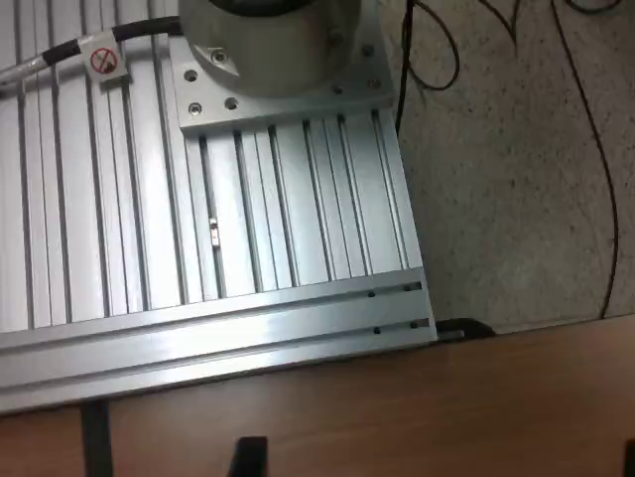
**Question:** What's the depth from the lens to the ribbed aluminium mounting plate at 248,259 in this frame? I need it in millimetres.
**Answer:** about 494 mm

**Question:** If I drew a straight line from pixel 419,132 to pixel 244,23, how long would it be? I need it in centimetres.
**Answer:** about 97.6 cm

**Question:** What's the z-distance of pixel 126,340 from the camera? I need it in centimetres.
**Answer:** about 47.9 cm

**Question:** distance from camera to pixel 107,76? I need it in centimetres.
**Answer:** about 51.7 cm

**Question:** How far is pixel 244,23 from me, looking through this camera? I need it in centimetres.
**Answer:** about 42.8 cm

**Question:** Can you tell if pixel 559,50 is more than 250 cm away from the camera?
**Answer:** no

